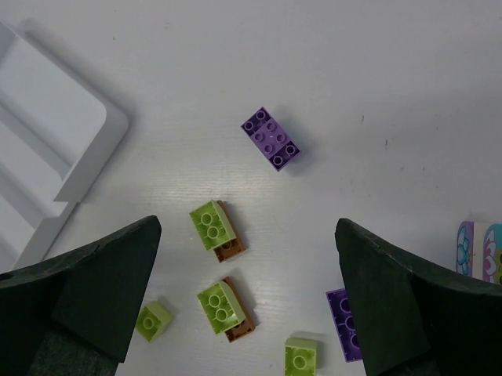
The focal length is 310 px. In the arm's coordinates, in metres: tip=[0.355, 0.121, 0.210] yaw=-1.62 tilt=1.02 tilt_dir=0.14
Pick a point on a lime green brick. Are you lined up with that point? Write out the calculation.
Lime green brick: pixel (220, 305)
Going straight down, the gripper lands at: (305, 223)
Error right in the image ~ -0.085 m
Error up in the image ~ -0.085 m
Image right, in the arm's axes = (cos(yaw), sin(yaw)) = (cos(-1.62), sin(-1.62)) = (-0.049, -0.999)
Image up, in the arm's axes = (-sin(yaw), cos(yaw)) = (0.999, -0.049)
Move = error right * image right + error up * image up = -0.085 * (-0.049, -0.999) + (-0.085) * (0.999, -0.049) = (-0.081, 0.089) m
Target = tip + move = (0.355, 0.121) + (-0.081, 0.089) = (0.274, 0.210) m
Distance to move = sqrt((-0.081)**2 + 0.089**2) = 0.120 m
Lined up (within 0.02 m)? 0.120 >= 0.02, so no
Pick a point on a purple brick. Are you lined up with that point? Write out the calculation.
Purple brick: pixel (337, 298)
Going straight down, the gripper lands at: (305, 223)
Error right in the image ~ 0.034 m
Error up in the image ~ -0.068 m
Image right, in the arm's axes = (cos(yaw), sin(yaw)) = (cos(-1.62), sin(-1.62)) = (-0.049, -0.999)
Image up, in the arm's axes = (-sin(yaw), cos(yaw)) = (0.999, -0.049)
Move = error right * image right + error up * image up = 0.034 * (-0.049, -0.999) + (-0.068) * (0.999, -0.049) = (-0.070, -0.031) m
Target = tip + move = (0.355, 0.121) + (-0.070, -0.031) = (0.285, 0.090) m
Distance to move = sqrt((-0.070)**2 + (-0.031)**2) = 0.077 m
Lined up (within 0.02 m)? 0.077 >= 0.02, so no
